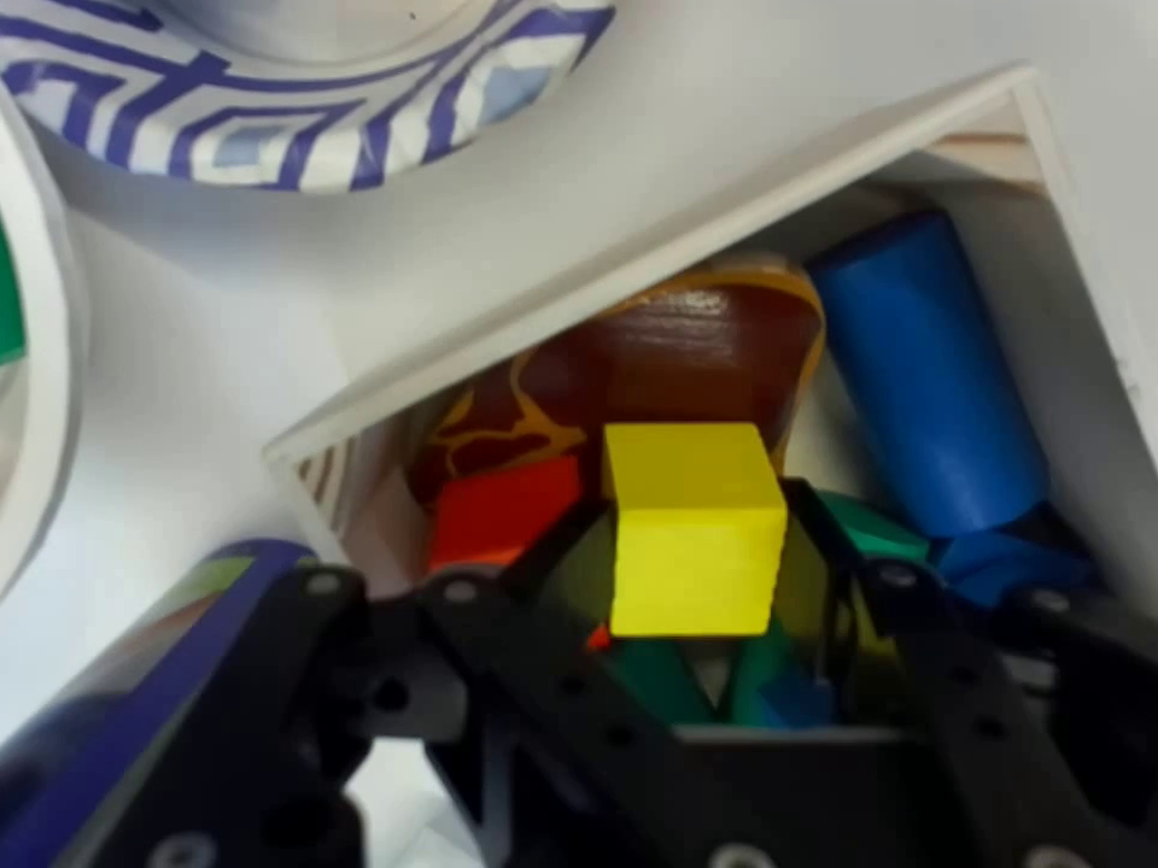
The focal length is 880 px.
How wide does the yellow cube measure?
=> roughly 2.9 centimeters
depth from camera for the white bowl
=> The depth is 14.7 centimeters.
How far away does the yellow cube sit from the point where this was shot?
=> I'd estimate 15.1 centimeters.
